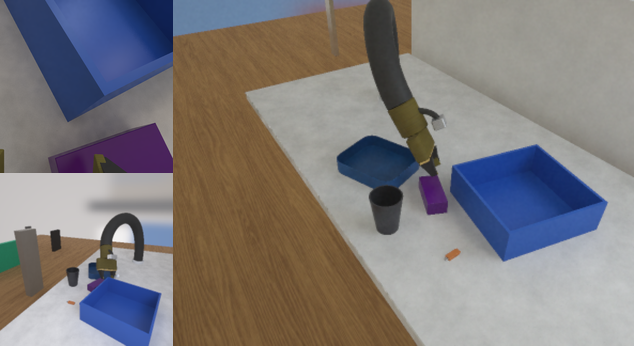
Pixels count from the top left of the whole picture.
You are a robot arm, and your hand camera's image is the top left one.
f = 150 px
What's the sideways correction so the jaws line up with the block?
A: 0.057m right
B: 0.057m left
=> A
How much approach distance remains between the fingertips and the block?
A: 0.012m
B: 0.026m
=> B
